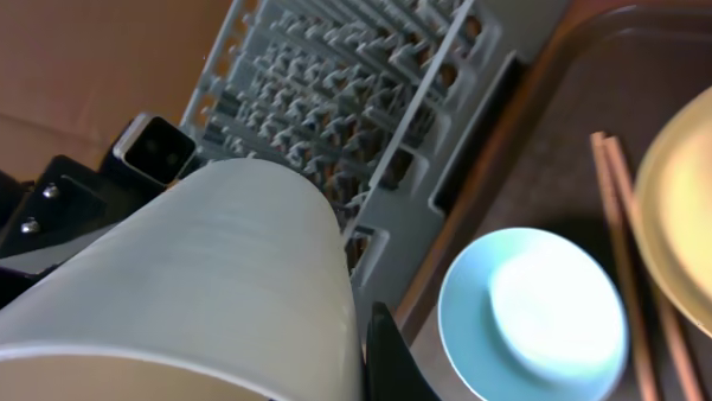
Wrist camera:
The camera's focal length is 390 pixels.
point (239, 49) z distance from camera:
0.651 m
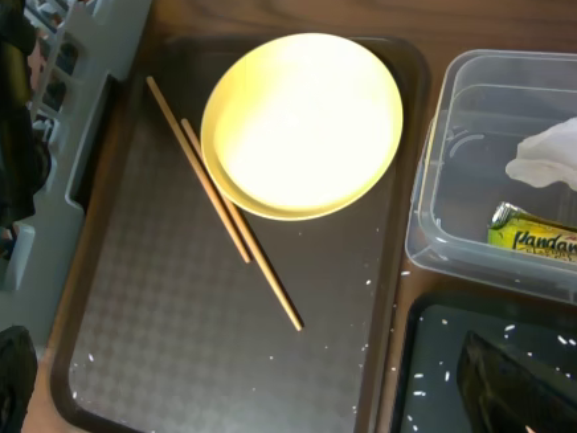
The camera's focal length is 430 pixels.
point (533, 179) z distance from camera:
0.331 m
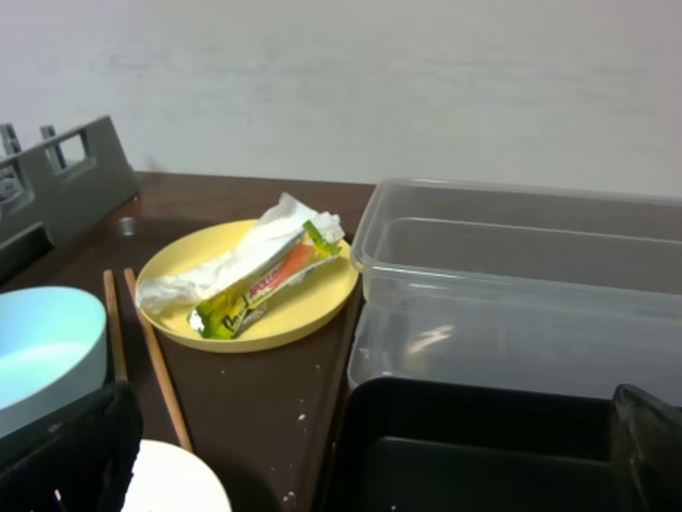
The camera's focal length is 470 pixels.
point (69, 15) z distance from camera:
0.588 m
